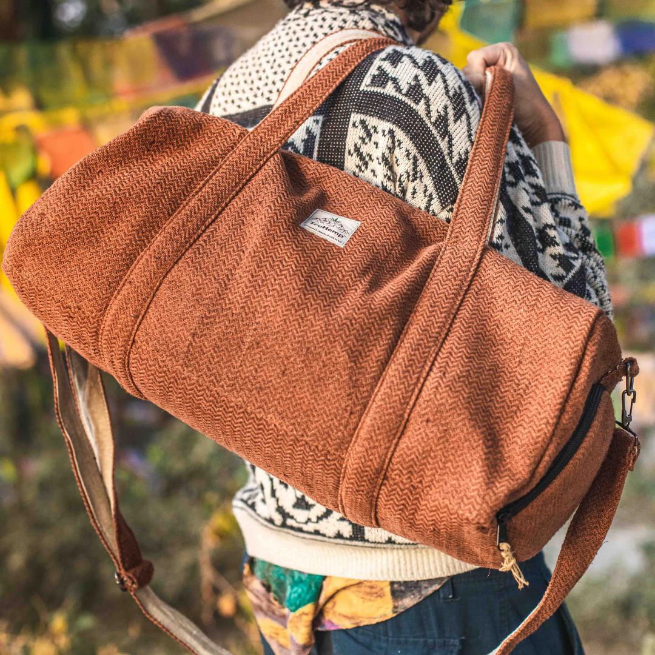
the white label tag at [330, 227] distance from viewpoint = 31 in.
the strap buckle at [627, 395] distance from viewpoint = 30 in.
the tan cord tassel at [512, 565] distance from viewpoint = 29 in.
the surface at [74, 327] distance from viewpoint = 31 in.
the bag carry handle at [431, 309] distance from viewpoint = 29 in.
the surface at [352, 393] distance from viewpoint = 29 in.
